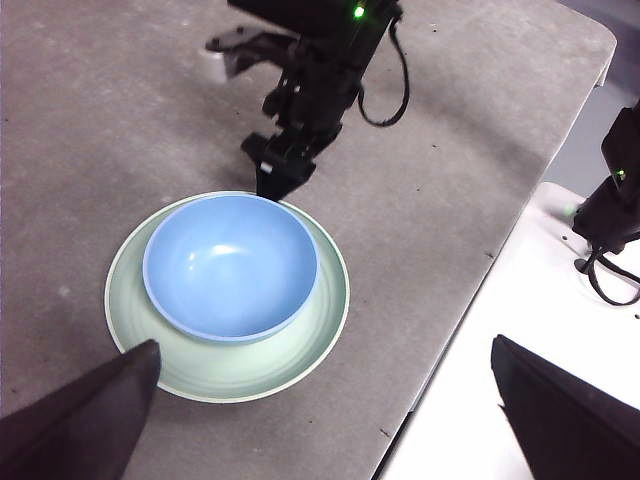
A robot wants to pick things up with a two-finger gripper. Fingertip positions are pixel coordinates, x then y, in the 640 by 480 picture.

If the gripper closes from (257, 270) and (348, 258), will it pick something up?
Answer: Yes

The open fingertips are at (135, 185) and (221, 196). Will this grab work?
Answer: No

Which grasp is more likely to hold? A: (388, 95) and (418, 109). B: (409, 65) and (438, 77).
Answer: A

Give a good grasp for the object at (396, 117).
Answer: [[391, 97], [415, 105]]

